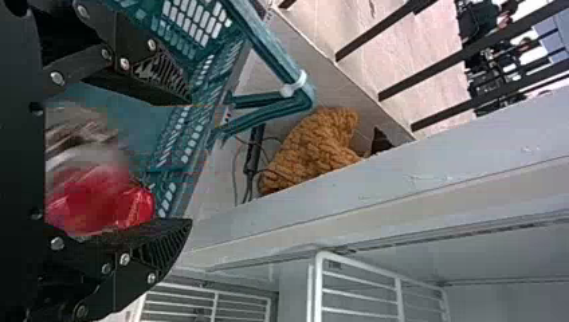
### What's the difference between how far point <342, 128> is and how far point <487, 247> is from the camera? Roughly is fine.
34 in.

### Looking at this photo, what's the depth of point <481, 236>? Roughly is fine.
Looks like 10 in.

### Measured from the camera, is point <409, 239> farther than point <377, 189>? (yes/no)
yes

### Is the distance from the camera to point <285, 144> smaller than the distance from the camera to point <419, 286>? (yes/no)
no

### Judging from the image, how far is point <419, 286> from point <377, 189>? Roughly is fine.
Straight line: 13 in.

